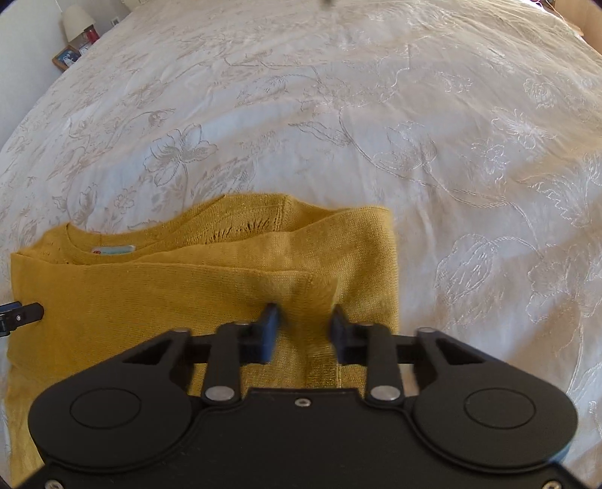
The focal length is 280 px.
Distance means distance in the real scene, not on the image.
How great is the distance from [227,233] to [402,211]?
0.118 m

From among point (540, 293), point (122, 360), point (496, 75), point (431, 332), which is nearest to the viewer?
point (122, 360)

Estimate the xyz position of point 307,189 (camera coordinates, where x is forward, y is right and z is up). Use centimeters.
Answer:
(19.1, 0.2, 4.0)

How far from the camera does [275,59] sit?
29.1 cm

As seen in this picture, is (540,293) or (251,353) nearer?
(251,353)

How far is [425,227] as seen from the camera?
0.169 m

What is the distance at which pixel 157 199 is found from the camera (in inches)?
8.55

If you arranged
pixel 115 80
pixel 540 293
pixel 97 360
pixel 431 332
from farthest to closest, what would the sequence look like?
pixel 115 80
pixel 97 360
pixel 540 293
pixel 431 332

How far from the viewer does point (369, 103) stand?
223mm

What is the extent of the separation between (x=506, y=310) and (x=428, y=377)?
0.362ft

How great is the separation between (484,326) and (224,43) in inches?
19.98

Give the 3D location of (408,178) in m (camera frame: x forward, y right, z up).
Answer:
(0.184, 0.072, 0.048)

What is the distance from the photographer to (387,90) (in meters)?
0.229

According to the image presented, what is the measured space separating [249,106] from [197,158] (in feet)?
0.241

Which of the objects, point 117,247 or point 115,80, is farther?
point 115,80

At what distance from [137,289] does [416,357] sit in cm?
18.1

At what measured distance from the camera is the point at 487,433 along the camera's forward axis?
3.7cm

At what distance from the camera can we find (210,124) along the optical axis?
24.1cm

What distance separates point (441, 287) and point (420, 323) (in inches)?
1.01

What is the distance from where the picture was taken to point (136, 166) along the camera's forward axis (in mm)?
240

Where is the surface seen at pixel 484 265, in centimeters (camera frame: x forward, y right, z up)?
(15.0, 11.2, -1.2)

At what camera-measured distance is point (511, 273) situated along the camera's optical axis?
142 mm

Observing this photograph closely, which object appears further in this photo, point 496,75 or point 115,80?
point 115,80
